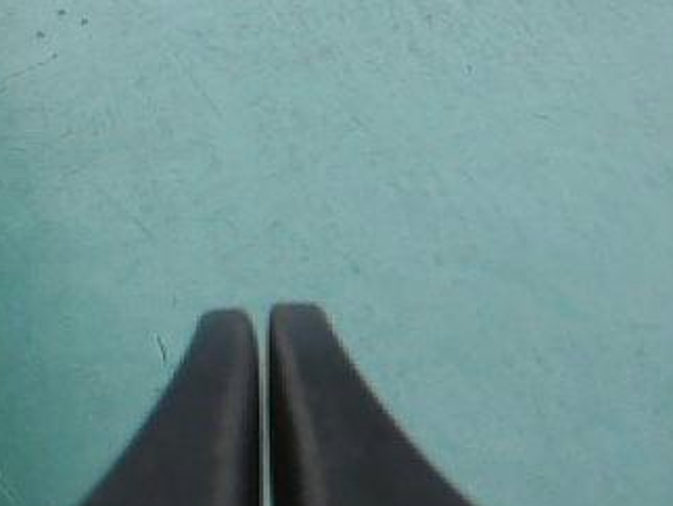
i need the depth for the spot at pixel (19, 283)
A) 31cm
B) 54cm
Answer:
A
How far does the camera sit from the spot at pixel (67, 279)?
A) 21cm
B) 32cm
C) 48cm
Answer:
B
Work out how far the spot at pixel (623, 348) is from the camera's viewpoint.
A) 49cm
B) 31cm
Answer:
B
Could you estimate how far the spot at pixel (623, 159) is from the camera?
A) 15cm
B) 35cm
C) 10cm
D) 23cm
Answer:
B
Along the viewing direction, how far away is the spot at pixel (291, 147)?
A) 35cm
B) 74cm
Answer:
A
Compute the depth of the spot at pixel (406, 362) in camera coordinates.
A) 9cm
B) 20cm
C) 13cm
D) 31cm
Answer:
D
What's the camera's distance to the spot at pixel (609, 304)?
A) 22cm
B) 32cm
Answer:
B
